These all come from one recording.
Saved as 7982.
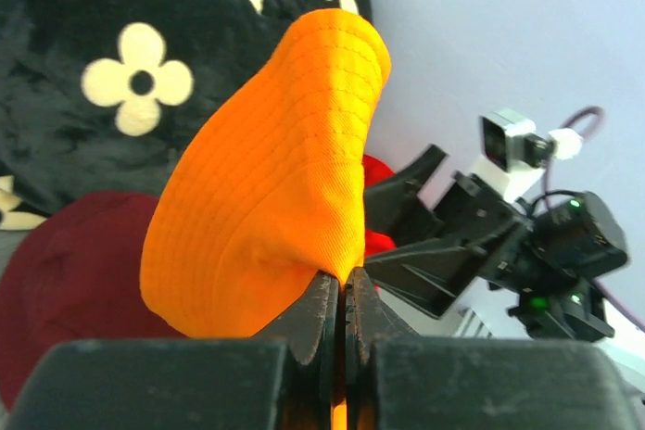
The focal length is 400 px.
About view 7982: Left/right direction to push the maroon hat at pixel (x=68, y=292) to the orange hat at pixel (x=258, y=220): right.
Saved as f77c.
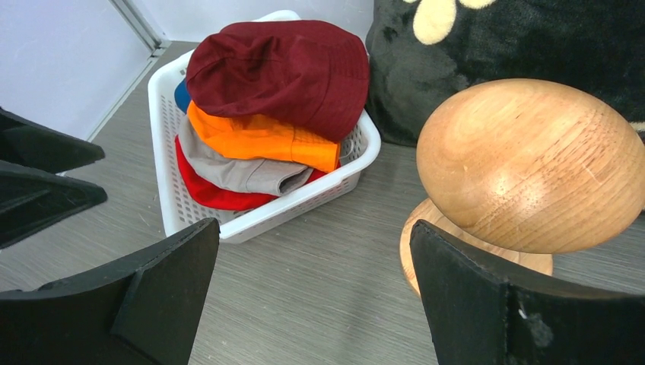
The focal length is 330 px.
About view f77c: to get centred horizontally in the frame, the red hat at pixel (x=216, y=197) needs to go right.
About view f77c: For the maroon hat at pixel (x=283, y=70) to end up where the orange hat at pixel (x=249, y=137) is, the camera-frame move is 42 mm to the left, 78 mm down and 12 mm forward.
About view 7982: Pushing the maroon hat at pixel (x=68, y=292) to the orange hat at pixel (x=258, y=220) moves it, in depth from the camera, closer
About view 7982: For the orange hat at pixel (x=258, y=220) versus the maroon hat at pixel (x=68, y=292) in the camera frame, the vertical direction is up.
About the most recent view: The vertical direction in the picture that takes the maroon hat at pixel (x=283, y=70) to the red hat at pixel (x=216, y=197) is down.
